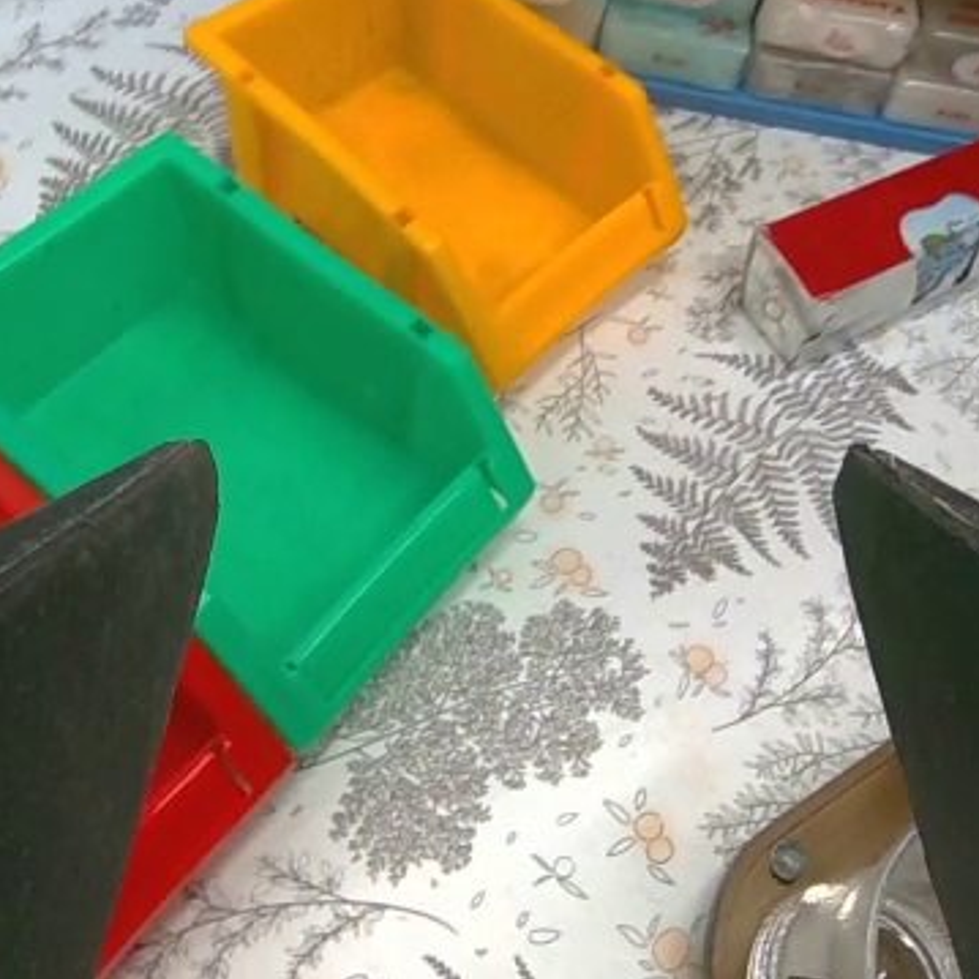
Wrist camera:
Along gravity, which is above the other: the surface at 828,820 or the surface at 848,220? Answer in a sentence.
Of the surface at 828,820 and the surface at 848,220, the surface at 848,220 is higher.
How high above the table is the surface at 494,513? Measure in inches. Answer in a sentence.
The surface at 494,513 is 1.3 in above the table.
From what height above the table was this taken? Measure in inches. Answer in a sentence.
The camera is 14.9 in above the table.
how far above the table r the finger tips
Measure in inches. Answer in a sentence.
The tool tip's height over the table is 9.6 in.
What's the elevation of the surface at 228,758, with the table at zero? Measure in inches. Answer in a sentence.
Measured up from the table, the surface at 228,758 is at 1.7 in.
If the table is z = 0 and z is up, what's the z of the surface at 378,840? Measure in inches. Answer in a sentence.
Relative to the table, the height of the surface at 378,840 is 0.0 in.
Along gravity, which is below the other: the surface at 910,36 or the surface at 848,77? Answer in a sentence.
Of the surface at 910,36 and the surface at 848,77, the surface at 848,77 is lower.
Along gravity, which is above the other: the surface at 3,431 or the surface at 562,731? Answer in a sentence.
Of the surface at 3,431 and the surface at 562,731, the surface at 3,431 is higher.
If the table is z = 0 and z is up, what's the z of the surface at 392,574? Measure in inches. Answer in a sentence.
Measured up from the table, the surface at 392,574 is at 1.7 in.
